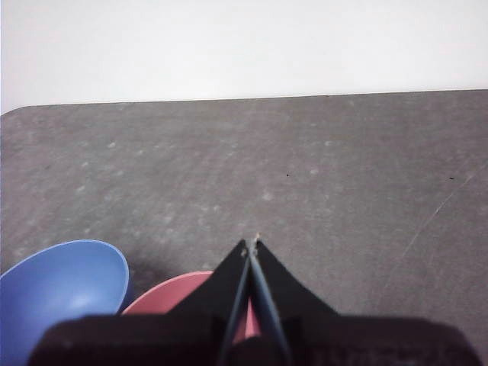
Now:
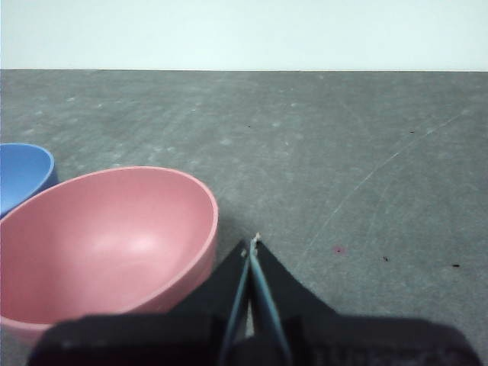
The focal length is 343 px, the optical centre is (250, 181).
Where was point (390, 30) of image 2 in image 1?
[421, 51]
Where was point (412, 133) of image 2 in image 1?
[452, 179]
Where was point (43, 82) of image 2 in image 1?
[81, 122]
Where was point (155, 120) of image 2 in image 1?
[196, 170]
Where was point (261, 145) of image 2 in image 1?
[302, 200]
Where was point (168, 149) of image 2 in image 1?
[215, 209]
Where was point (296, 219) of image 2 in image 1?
[348, 297]
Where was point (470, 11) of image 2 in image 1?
out of view
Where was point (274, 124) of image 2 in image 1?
[311, 171]
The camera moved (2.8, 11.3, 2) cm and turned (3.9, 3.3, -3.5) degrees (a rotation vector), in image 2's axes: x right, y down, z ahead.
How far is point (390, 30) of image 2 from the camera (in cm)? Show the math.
Match in image 1: (421, 51)
Lens distortion: small
Corrected for the turn = (421, 51) rotated by (-3.9, -3.3, 3.5) degrees = (400, 90)
Disparity in y = 90 - 30 = 60 px
Pixels from centre = 90 - 181 = -91 px
Depth = (focal length * move down - pixels from centre * move ahead) / disparity = (343 * 11.3 - (-91) * 2) / 60 = (3875.9 - (-182)) / 60 = 4057.9 / 60 = 67.6 cm
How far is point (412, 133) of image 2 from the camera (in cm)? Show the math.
Match in image 1: (452, 179)
Lens distortion: small
Corrected for the turn = (452, 179) rotated by (-3.9, -3.3, 3.5) degrees = (426, 213)
Disparity in y = 213 - 133 = 80 px
Pixels from centre = 213 - 181 = 32 px
Depth = (focal length * move down - pixels from centre * move ahead) / disparity = (343 * 11.3 - 32 * 2) / 80 = (3875.9 - 64) / 80 = 3811.9 / 80 = 47.6 cm
